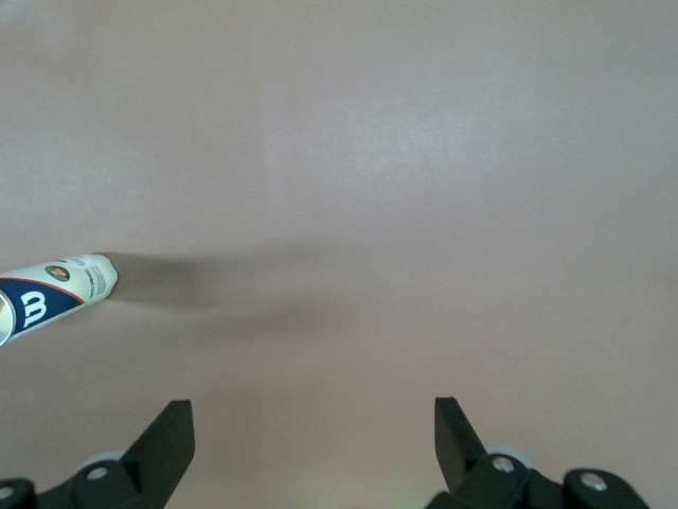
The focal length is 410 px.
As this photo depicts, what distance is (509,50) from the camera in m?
0.563

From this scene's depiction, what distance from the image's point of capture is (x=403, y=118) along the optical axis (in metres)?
0.580

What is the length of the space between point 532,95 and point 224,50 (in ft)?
1.432

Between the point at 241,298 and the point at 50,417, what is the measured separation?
379mm

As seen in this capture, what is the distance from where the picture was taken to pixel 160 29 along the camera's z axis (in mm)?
562

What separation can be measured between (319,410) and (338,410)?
31 mm

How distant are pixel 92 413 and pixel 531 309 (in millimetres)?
718

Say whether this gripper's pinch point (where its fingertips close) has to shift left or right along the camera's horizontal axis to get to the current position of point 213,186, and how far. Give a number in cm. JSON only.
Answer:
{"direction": "left", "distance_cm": 17.6}

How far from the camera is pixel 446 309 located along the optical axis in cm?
62.7

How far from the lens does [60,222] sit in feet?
1.991

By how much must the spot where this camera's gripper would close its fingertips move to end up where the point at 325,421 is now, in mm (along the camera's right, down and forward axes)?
(-15, 207, 496)

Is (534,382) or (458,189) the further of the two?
(534,382)

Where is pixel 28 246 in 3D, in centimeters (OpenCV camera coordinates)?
(-47.4, -1.5, 61.3)

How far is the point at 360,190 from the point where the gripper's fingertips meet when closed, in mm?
462

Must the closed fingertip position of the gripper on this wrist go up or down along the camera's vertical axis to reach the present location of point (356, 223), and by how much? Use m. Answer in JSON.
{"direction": "up", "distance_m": 0.108}

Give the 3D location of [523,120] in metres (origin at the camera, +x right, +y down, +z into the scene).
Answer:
(0.259, -0.193, 0.579)

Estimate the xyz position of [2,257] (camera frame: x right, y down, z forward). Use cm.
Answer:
(-51.4, 0.1, 61.6)

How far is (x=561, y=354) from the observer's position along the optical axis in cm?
63.9

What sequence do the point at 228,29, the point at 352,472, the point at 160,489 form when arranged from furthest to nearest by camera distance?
the point at 352,472
the point at 228,29
the point at 160,489

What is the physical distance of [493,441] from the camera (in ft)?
2.183

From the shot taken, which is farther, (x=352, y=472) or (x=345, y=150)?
(x=352, y=472)

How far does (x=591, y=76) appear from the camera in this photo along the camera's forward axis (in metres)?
0.567

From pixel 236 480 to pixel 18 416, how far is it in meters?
0.369

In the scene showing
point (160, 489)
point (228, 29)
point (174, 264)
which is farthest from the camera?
point (174, 264)

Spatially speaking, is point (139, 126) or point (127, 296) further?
point (127, 296)

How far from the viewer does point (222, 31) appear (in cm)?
56.2

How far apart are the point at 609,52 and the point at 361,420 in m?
0.650
